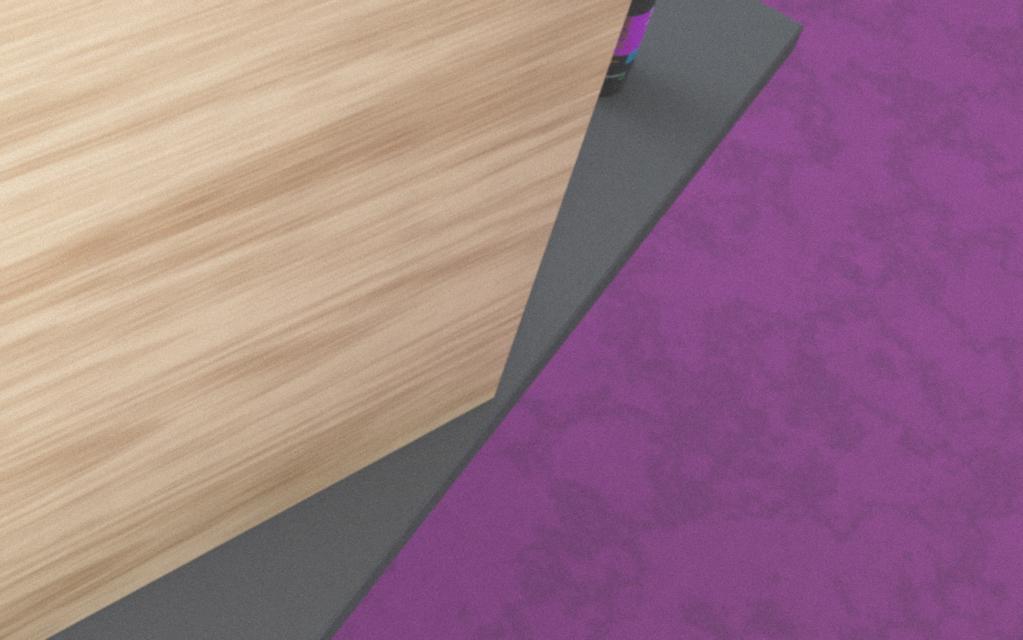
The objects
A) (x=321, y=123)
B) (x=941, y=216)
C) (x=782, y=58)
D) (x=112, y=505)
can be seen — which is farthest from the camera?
(x=941, y=216)

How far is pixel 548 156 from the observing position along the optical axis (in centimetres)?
77.5

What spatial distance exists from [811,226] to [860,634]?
547 mm

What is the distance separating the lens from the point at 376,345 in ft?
2.646

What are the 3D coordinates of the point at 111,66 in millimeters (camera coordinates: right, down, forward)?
(-130, -82, 531)

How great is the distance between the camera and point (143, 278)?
63.3 centimetres

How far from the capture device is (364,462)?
0.905m

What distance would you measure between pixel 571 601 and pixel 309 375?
873mm

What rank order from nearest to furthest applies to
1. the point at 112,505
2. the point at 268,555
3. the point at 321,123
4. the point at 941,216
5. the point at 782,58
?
the point at 321,123 → the point at 112,505 → the point at 268,555 → the point at 782,58 → the point at 941,216

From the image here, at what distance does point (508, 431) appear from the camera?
1.713 metres

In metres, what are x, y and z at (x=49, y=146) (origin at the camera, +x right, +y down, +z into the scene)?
(-0.153, -0.057, 0.540)

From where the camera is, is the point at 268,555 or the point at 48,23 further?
the point at 268,555

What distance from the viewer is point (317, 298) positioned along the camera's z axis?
2.404 ft

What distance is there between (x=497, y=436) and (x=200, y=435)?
3.149 feet

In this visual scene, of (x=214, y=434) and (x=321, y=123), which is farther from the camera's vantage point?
(x=214, y=434)

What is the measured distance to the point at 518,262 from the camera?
841mm

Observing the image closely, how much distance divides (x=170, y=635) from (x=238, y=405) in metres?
0.145

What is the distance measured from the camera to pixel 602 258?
1.040m

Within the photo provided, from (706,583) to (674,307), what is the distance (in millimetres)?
352

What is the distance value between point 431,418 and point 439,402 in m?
0.015

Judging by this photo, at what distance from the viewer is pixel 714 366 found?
5.982 ft

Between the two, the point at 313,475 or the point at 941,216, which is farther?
the point at 941,216

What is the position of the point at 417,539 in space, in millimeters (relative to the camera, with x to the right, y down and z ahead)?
(-93, 216, 1612)
